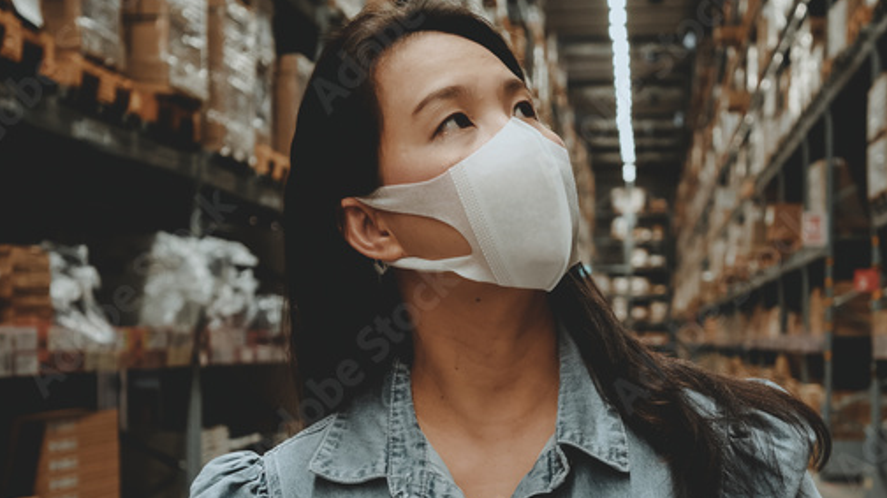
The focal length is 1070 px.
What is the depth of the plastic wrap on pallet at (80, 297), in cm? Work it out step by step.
Edge pixels: (62, 246), (91, 350)
Physical size ≈ 40.7 cm
Size in pixels = √((91 - 62)² + (350 - 246)²) = 108 px
Distance from the camera = focal length × physical size / size in pixels = 1070 × 40.7 / 108 = 403.2 cm
